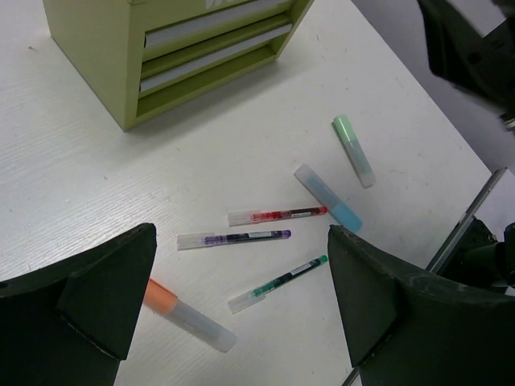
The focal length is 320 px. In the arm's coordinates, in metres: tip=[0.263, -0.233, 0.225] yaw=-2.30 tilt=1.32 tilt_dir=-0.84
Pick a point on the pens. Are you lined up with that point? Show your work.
Pens: pixel (241, 297)
Going straight down, the gripper lands at: (167, 287)
Offset right in the image ~ 0.082 m
Offset up in the image ~ -0.007 m
Image right, in the arm's axes = (cos(yaw), sin(yaw)) = (cos(-2.30), sin(-2.30)) = (-0.666, -0.746)
Image up, in the arm's axes = (-sin(yaw), cos(yaw)) = (0.746, -0.666)
Move = offset right * image right + offset up * image up = 0.082 * (-0.666, -0.746) + (-0.007) * (0.746, -0.666) = (-0.060, -0.057) m
New position = tip + move = (0.263, -0.233) + (-0.060, -0.057) = (0.203, -0.290) m
Length of the move = sqrt((-0.060)**2 + (-0.057)**2) = 0.083 m
Lined up (within 0.02 m)? 0.083 >= 0.02, so no
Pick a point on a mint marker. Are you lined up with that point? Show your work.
Mint marker: pixel (355, 150)
Going straight down, the gripper lands at: (167, 287)
Offset right in the image ~ 0.256 m
Offset up in the image ~ 0.216 m
Image right, in the arm's axes = (cos(yaw), sin(yaw)) = (cos(-2.30), sin(-2.30)) = (-0.666, -0.746)
Image up, in the arm's axes = (-sin(yaw), cos(yaw)) = (0.746, -0.666)
Move = offset right * image right + offset up * image up = 0.256 * (-0.666, -0.746) + 0.216 * (0.746, -0.666) = (-0.009, -0.335) m
New position = tip + move = (0.263, -0.233) + (-0.009, -0.335) = (0.254, -0.568) m
Length of the move = sqrt((-0.009)**2 + (-0.335)**2) = 0.335 m
Lined up (within 0.02 m)? 0.335 >= 0.02, so no
